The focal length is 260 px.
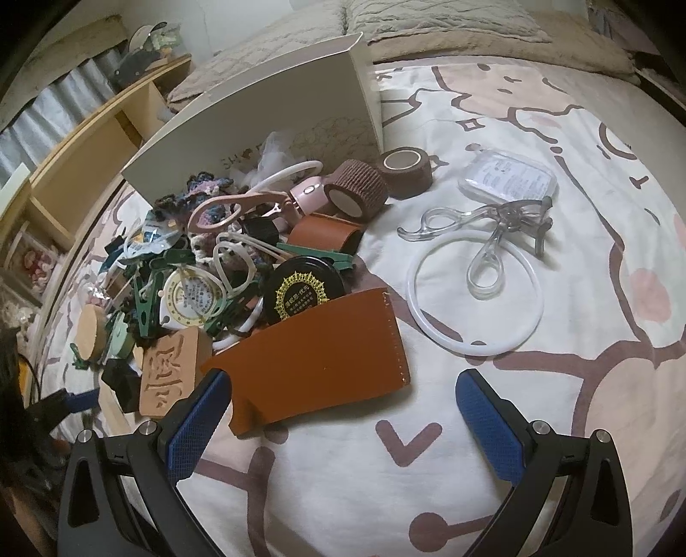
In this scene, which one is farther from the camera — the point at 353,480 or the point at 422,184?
the point at 422,184

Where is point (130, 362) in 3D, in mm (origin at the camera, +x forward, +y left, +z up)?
(175, 194, -61)

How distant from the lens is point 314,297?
0.439 feet

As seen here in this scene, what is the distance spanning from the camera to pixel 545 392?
0.302 ft

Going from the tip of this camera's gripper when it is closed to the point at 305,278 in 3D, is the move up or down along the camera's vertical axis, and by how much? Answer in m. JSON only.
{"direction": "up", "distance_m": 0.045}

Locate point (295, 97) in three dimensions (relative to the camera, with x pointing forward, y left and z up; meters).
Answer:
(0.161, 0.039, 0.153)

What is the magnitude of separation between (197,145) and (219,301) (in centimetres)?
16.2

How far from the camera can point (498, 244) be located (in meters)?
0.140

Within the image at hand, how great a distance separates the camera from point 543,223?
0.122 metres

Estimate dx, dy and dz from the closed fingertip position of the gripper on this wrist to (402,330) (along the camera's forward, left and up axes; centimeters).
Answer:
(0.6, -2.9, 1.8)

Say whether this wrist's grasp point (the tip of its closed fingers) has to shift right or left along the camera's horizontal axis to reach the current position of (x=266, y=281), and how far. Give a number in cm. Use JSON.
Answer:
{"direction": "left", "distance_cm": 4.8}

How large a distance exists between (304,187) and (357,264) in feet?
0.270

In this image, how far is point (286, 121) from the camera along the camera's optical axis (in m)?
0.181

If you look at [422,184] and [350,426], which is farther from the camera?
[422,184]

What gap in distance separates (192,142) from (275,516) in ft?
0.975

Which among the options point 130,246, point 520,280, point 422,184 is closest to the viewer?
point 520,280

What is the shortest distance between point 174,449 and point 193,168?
0.874ft

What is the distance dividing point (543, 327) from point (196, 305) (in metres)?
0.217

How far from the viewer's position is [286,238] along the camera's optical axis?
19.5 centimetres

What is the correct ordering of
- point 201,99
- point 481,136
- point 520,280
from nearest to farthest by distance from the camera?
point 520,280, point 481,136, point 201,99

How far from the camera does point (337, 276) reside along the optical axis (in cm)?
13.4

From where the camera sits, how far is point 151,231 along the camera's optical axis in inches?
10.33

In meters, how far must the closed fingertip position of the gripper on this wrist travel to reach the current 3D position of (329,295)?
0.037

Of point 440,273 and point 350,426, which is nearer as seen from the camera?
point 350,426

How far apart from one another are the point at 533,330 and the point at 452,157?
0.162 metres

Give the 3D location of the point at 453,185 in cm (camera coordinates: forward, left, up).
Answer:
(17.7, -8.2, 8.3)

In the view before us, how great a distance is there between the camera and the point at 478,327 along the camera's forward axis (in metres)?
0.124
